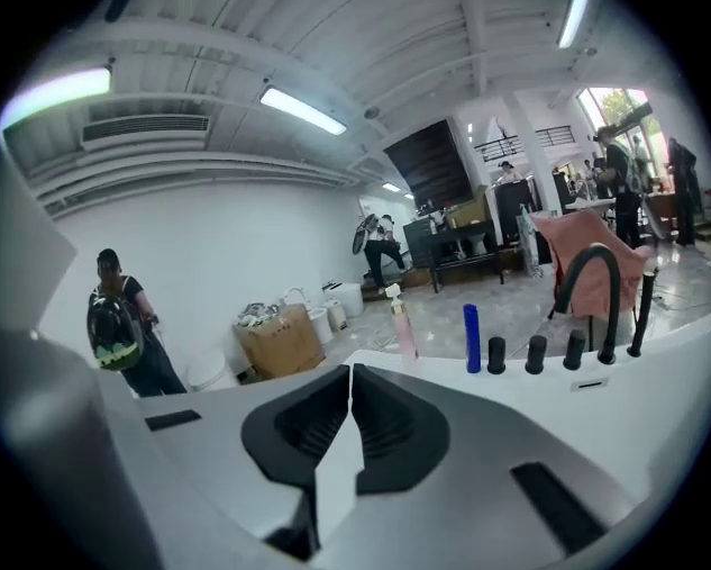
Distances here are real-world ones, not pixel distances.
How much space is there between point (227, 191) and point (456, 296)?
347.3 cm

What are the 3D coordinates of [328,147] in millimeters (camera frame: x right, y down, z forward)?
(-480, -2441, 2506)

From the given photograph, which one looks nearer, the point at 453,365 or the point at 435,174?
the point at 453,365

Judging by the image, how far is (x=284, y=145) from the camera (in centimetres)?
208.1

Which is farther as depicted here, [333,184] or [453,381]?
[333,184]

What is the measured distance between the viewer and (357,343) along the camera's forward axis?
1.84 m

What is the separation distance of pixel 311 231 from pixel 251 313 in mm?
1825

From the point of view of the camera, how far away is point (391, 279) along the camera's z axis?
320.5cm

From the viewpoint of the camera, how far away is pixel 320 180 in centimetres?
303.5

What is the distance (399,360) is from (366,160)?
12.796 ft

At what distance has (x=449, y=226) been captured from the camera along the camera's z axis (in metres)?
2.43

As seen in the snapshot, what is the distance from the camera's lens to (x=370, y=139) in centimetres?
258.3

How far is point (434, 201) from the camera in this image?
377.6 cm

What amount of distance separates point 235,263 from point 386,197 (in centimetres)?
533.6

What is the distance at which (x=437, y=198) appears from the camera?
3721 mm

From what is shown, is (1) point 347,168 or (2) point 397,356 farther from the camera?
(1) point 347,168

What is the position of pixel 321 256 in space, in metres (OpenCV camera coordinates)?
(-0.619, -0.516, 3.049)

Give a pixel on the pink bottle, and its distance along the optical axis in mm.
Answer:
(400, 324), 447 mm
